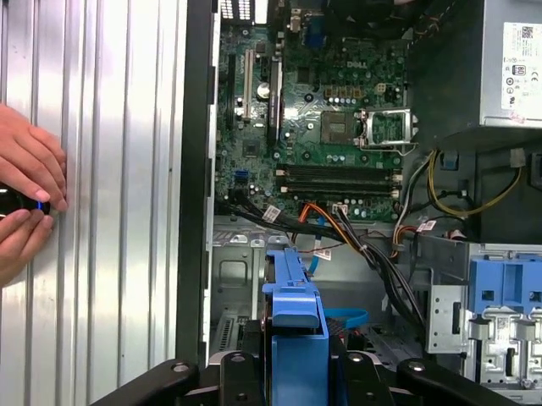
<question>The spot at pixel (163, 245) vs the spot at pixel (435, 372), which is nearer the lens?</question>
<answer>The spot at pixel (435, 372).</answer>
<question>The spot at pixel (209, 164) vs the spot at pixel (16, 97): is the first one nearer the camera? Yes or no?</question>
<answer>Yes.</answer>
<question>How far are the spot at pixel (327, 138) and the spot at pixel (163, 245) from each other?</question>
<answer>254 mm.</answer>
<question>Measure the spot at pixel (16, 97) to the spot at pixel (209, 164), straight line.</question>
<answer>337 mm.</answer>
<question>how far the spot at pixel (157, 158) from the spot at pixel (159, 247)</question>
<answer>117 mm.</answer>
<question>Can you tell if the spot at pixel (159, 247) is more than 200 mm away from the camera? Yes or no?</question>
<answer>Yes.</answer>
